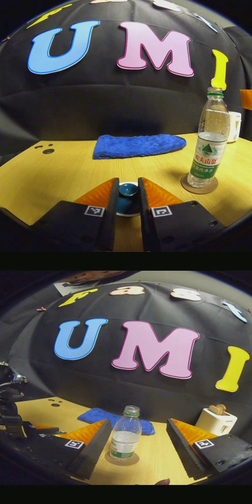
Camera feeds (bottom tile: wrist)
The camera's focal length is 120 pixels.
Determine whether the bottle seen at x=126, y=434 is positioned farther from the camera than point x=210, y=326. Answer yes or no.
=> No
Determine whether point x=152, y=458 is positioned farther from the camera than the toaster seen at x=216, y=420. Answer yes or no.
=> No
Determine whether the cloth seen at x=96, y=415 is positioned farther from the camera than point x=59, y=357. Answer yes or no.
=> No
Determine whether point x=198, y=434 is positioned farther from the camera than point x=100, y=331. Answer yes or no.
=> No
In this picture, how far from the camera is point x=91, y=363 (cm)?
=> It's roughly 63.9 centimetres from the lens.
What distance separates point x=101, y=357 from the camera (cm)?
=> Somewhere near 62.2 centimetres.
